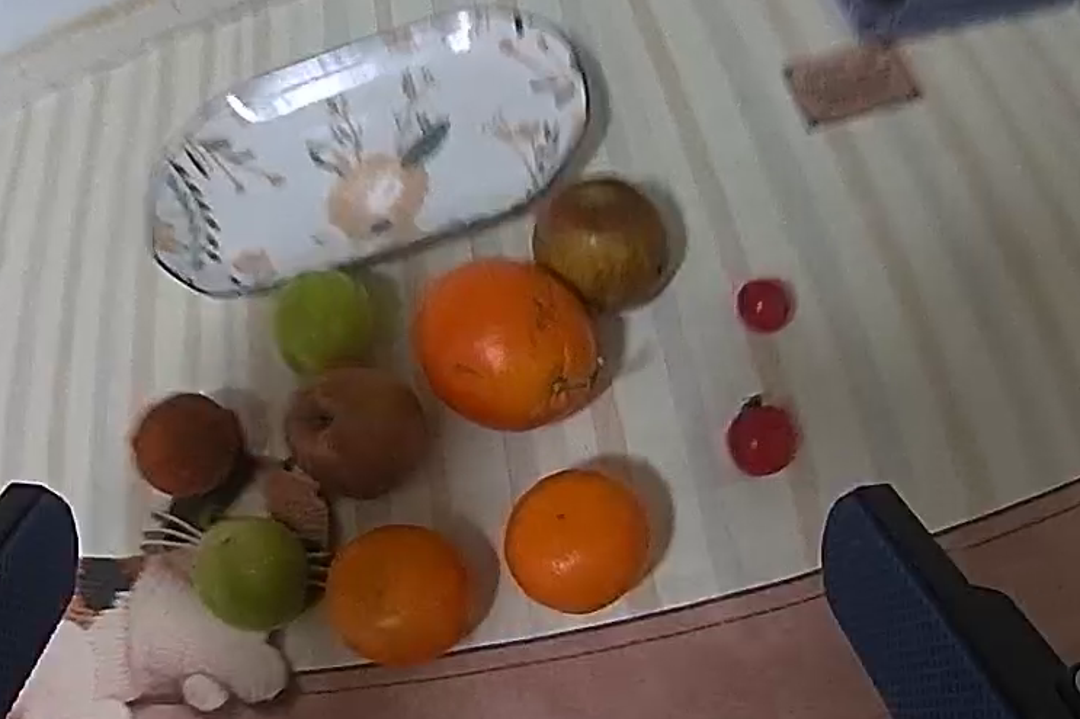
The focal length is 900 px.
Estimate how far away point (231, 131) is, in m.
0.58
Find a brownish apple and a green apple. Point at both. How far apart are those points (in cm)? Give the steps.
Brownish apple: at (602, 241), depth ≈ 41.7 cm
Green apple: at (326, 320), depth ≈ 44.1 cm
Gap in the image plane ≈ 13.8 cm
Depth gap = 44.1 − 41.7 = 2.4 cm
Total distance = √(gap in the image plane² + depth gap²) = √(13.8² + 2.4²) = 14.0 cm
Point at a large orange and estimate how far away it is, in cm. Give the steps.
Pixel: (506, 344)
Edges: (412, 345), (601, 345)
Apparent size = 601 − 412 = 189 px
True size ≈ 8.6 cm
Distance = focal length × true size / apparent size = 900 × 8.6 / 189 = 41.0 cm
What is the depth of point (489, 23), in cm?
54.4
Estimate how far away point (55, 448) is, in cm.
50.7
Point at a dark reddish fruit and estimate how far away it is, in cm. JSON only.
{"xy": [185, 440], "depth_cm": 43.0}
